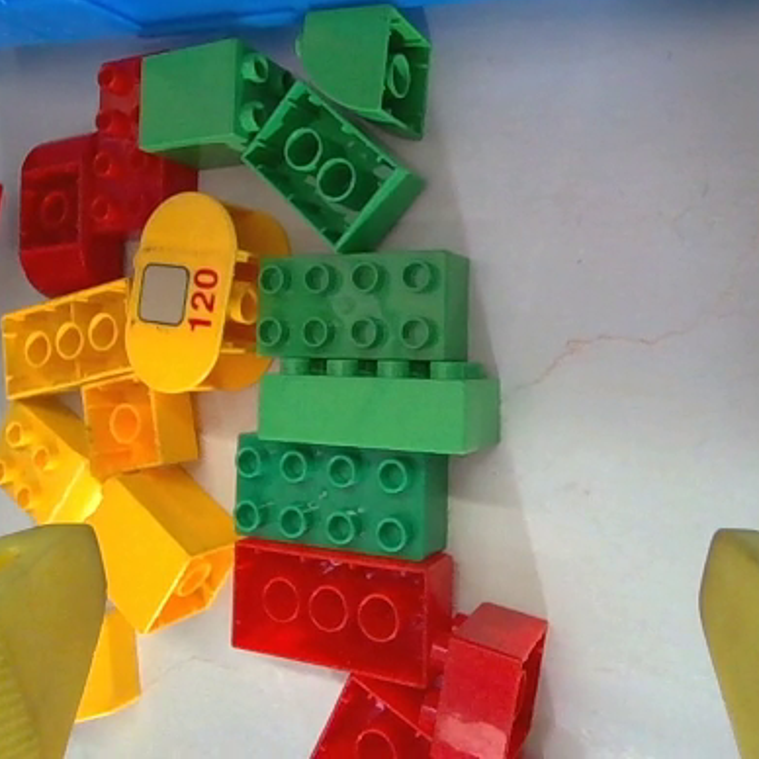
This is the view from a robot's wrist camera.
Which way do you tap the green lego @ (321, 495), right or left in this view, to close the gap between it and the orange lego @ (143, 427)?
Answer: Left.
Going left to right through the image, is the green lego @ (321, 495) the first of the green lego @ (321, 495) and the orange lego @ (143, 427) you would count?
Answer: No.
